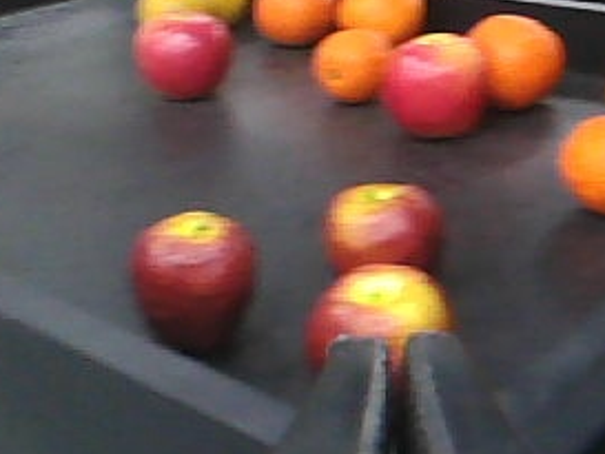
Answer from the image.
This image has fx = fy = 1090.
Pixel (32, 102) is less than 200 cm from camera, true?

yes

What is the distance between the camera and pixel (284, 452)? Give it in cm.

I'd say 9.2 cm.

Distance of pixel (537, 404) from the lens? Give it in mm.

Close to 479 mm.

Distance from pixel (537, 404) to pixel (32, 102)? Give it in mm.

Somewhere around 792 mm.

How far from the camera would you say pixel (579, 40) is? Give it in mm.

1102 mm or so.

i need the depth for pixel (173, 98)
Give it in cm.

Looks like 112.2 cm.

